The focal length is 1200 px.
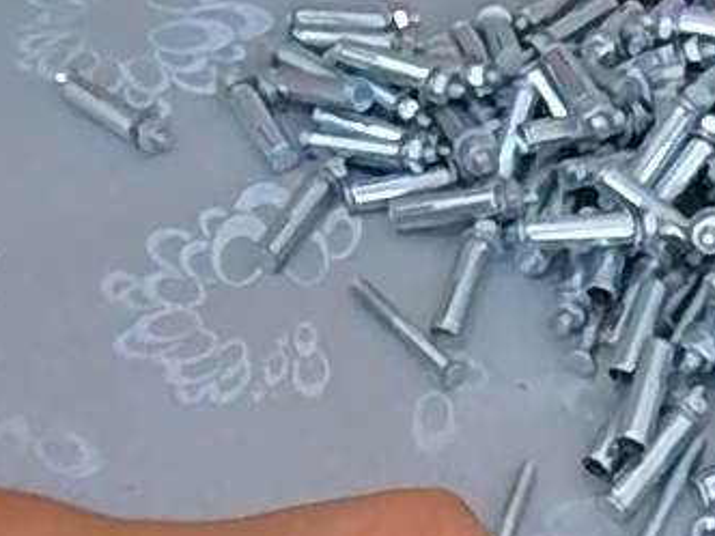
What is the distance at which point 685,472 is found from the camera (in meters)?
0.394

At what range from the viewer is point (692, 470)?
0.395 metres

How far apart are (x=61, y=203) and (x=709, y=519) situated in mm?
262

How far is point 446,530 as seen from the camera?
0.283 metres

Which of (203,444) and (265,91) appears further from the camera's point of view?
(265,91)

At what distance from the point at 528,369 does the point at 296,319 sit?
0.085m

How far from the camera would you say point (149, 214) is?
0.462 metres

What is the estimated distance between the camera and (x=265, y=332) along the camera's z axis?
0.432m

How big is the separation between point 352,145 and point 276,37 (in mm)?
67

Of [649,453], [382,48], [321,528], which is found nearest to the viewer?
[321,528]

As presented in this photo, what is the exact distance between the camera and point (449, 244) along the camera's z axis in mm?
443

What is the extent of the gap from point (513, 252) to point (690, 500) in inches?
4.42

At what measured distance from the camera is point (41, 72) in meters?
0.505

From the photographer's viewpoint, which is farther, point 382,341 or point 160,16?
point 160,16

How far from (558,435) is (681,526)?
0.050 metres

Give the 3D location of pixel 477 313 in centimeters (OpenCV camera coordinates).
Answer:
(4.3, 1.6, 43.3)

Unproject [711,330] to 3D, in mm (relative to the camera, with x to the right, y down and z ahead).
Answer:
(121, 21, 406)

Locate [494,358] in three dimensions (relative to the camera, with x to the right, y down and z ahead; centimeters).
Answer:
(4.8, 3.2, 42.4)

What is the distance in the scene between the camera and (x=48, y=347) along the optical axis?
1.408 feet

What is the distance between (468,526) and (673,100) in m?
0.223

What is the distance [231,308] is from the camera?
0.439 meters

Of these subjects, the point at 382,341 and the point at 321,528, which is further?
the point at 382,341

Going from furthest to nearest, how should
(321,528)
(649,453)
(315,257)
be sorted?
(315,257) → (649,453) → (321,528)
